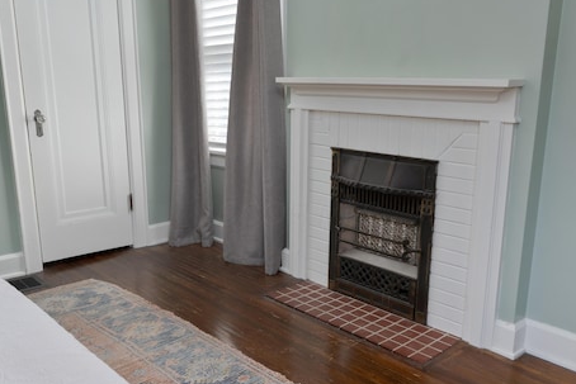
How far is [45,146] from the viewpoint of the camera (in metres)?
3.41

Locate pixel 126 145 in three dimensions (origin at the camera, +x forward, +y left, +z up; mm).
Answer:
(3796, 1133, 326)

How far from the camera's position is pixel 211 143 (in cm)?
403

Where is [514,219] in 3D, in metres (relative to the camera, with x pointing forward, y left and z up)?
(2.27, -0.97, -0.12)

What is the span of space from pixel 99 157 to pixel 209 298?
54.3 inches

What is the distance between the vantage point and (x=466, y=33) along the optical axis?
7.74 feet

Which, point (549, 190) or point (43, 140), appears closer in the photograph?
point (549, 190)

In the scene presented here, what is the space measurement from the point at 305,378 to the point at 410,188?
1.05m

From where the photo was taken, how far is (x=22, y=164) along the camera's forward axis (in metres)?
3.31

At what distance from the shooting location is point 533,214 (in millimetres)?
2269

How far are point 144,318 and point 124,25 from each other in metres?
2.03

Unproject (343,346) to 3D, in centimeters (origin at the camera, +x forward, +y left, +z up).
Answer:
(241, -25, -71)

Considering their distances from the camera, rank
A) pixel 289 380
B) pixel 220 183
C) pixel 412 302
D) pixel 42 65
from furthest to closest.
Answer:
1. pixel 220 183
2. pixel 42 65
3. pixel 412 302
4. pixel 289 380

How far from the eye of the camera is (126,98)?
3.74 m

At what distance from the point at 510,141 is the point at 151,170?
8.47 ft

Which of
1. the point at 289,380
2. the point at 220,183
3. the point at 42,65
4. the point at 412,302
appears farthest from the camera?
the point at 220,183

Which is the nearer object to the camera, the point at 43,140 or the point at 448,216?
the point at 448,216

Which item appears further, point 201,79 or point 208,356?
point 201,79

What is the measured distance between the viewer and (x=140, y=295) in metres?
3.00

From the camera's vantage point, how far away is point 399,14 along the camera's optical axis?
2596 mm

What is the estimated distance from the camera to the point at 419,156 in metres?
2.57

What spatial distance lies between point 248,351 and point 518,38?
5.74 feet

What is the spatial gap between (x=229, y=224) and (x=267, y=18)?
132 cm
